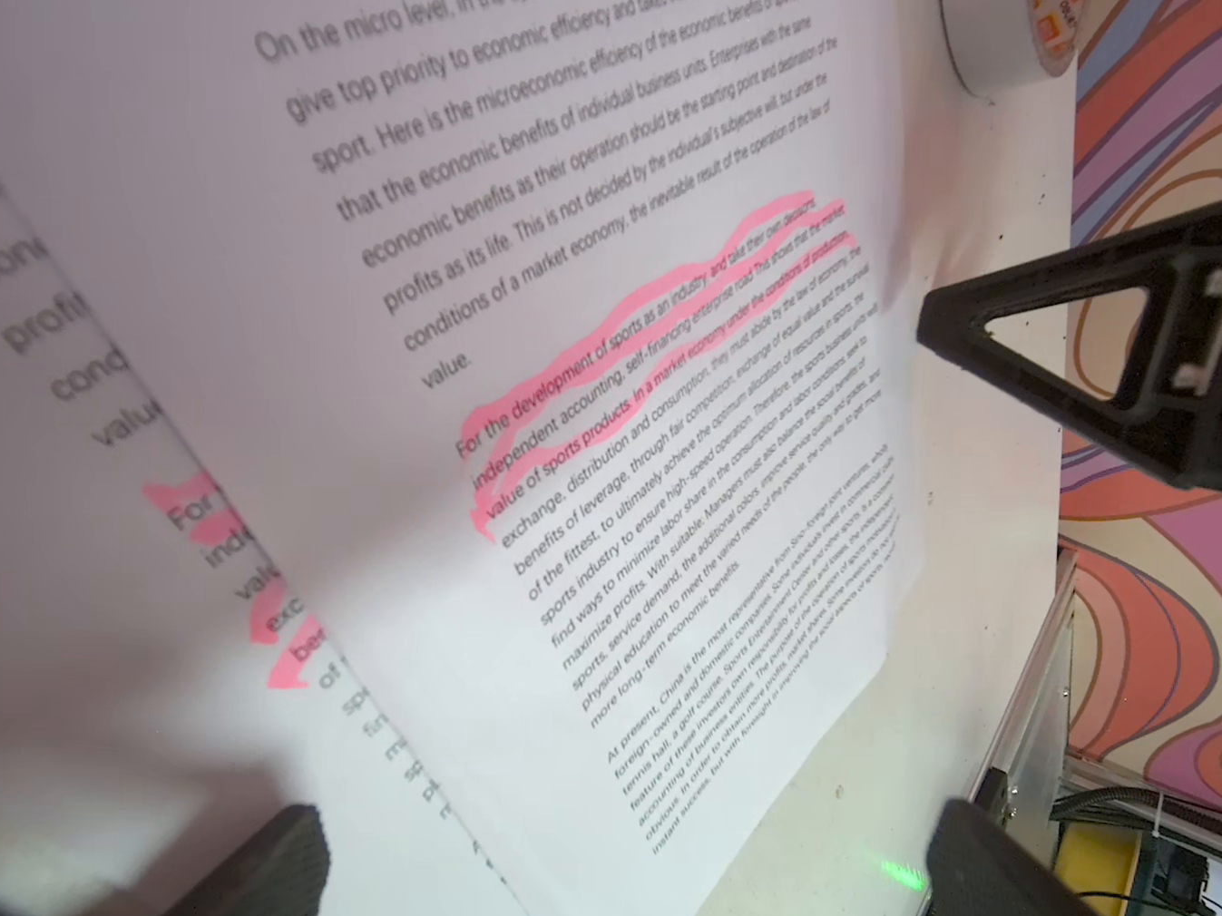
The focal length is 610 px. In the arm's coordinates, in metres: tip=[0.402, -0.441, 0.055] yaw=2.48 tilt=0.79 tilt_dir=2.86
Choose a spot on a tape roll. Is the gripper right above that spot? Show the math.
Tape roll: pixel (1008, 6)
Spot straight below the gripper: (478, 741)
Gap right in the picture ≈ 0.188 m
Gap up in the picture ≈ 0.175 m
Picture right, in the arm's axes = (cos(yaw), sin(yaw)) = (cos(2.48), sin(2.48)) = (-0.789, 0.614)
Picture up, in the arm's axes = (-sin(yaw), cos(yaw)) = (-0.614, -0.789)
Move = gap right × picture right + gap up × picture up = 0.188 × (-0.789, 0.614) + 0.175 × (-0.614, -0.789) = (-0.256, -0.023) m
Goal = tip + move = (0.402, -0.441) + (-0.256, -0.023) = (0.146, -0.464) m
Distance to move = √((-0.256)² + (-0.023)²) = 0.257 m
Lined up (within 0.02 m)? 0.257 ≥ 0.02, so no
